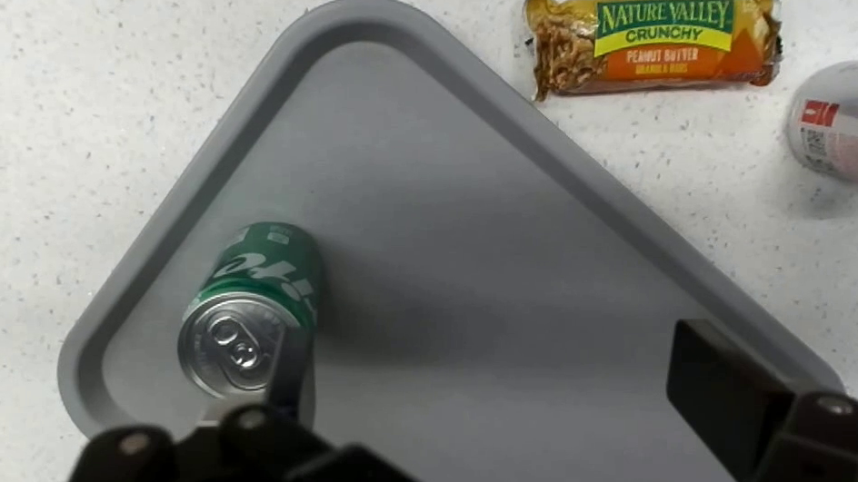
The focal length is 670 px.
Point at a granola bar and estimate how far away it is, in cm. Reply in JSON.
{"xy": [653, 44], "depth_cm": 31.9}
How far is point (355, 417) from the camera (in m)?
0.401
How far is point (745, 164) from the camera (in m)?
0.357
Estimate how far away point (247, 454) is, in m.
0.107
